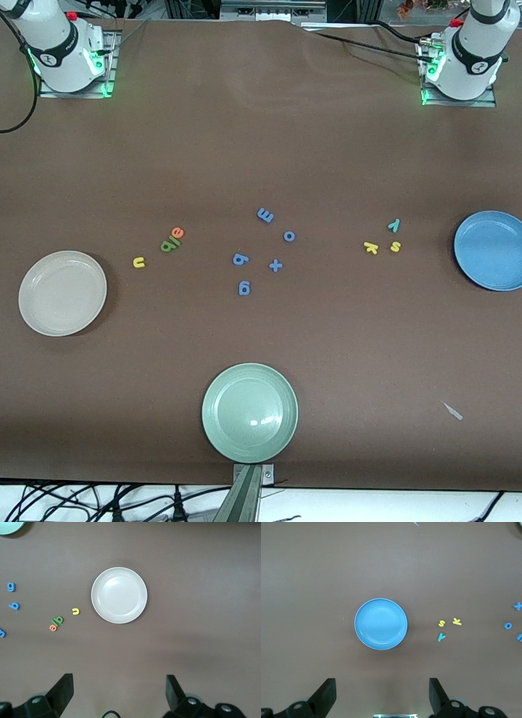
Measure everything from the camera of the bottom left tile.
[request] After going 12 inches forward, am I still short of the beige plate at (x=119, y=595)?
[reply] Yes
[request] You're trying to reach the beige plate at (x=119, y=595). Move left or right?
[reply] left
